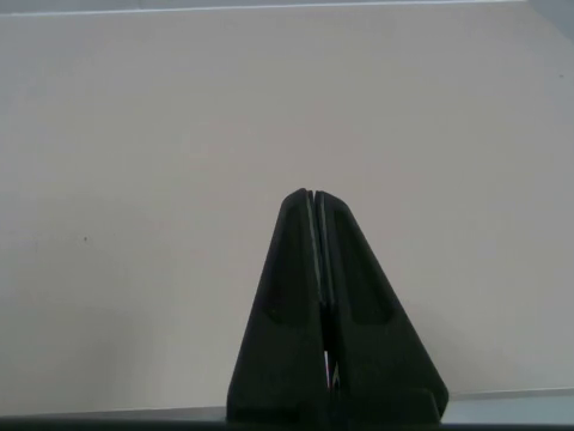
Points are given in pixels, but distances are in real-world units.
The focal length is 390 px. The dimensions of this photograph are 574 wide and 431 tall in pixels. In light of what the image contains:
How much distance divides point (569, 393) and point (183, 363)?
0.275m

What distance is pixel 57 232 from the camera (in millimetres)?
353

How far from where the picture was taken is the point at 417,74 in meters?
0.511

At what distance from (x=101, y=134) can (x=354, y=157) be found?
0.927 feet

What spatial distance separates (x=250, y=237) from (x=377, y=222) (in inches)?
4.62

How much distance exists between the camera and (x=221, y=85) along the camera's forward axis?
49.5 centimetres

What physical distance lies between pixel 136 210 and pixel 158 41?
315 millimetres

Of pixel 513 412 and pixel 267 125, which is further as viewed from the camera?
pixel 267 125

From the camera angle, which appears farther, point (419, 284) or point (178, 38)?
point (178, 38)

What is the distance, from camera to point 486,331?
29.9 centimetres

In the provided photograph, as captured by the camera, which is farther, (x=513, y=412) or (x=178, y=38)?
(x=178, y=38)

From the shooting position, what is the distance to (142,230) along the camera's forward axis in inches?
14.02

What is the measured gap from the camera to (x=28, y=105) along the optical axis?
1.534ft

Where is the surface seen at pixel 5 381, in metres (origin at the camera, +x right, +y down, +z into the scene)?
(-0.204, 0.120, 0.279)

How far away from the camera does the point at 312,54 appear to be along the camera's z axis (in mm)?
540

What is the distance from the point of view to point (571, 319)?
304 mm

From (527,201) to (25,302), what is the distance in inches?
17.95

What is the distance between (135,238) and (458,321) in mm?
281

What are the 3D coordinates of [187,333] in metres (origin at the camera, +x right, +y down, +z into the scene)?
(-0.077, 0.091, 0.300)

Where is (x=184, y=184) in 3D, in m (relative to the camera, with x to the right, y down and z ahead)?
(-0.102, -0.030, 0.390)

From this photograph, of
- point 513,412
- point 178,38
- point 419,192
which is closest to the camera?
point 513,412

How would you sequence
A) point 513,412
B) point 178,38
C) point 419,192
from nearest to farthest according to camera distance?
point 513,412
point 419,192
point 178,38

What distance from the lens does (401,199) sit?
0.378m
